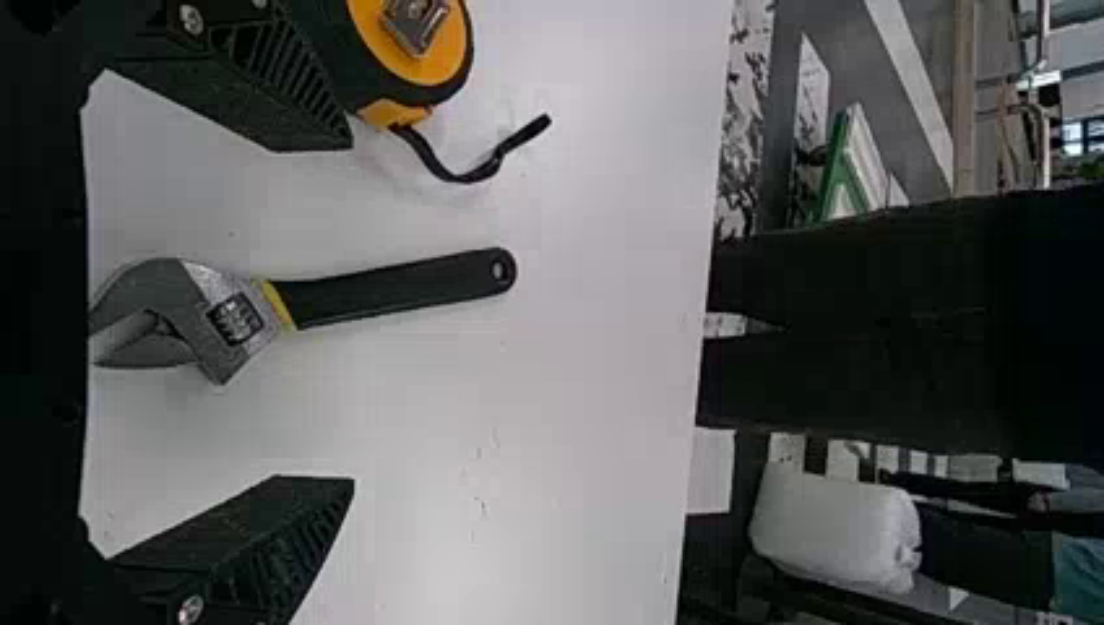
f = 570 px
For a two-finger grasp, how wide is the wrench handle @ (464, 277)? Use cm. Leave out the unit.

2.0

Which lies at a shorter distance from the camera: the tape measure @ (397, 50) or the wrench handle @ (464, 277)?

tape measure

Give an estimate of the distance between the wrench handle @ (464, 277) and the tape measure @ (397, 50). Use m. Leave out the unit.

0.109

